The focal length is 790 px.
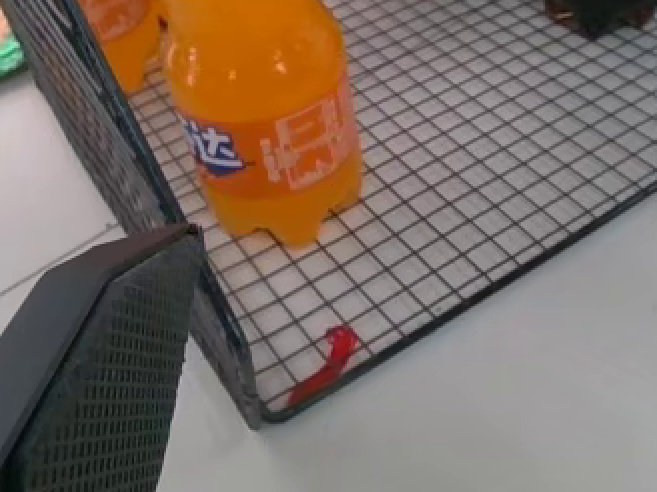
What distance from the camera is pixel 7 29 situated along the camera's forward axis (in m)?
0.43

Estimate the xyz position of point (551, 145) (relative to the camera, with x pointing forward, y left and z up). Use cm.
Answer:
(32.6, -9.5, 4.3)

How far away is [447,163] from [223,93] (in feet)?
0.38

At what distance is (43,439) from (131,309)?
19 millimetres

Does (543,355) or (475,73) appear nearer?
(543,355)

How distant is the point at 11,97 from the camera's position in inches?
16.13

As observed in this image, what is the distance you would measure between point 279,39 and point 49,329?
18.6cm

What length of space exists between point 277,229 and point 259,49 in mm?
77

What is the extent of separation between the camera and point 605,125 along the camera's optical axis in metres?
0.33

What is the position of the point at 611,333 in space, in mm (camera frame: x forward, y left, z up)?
(258, -94, -29)

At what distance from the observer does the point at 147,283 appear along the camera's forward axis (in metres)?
0.09

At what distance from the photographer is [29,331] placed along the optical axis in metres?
0.07

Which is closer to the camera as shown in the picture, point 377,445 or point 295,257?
point 377,445

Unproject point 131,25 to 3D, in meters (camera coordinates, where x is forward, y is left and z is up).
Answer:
(0.378, 0.095, 0.107)

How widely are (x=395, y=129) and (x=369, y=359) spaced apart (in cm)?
12.5

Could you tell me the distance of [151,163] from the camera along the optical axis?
0.18m

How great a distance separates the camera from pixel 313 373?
267 millimetres

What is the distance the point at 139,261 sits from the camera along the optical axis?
0.287ft

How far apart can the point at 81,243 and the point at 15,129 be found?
100 mm

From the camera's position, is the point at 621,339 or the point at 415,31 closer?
the point at 621,339

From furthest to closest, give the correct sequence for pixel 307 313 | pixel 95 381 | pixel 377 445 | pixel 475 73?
1. pixel 475 73
2. pixel 307 313
3. pixel 377 445
4. pixel 95 381

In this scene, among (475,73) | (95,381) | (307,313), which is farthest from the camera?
(475,73)

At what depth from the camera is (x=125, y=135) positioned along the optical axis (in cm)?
18.0
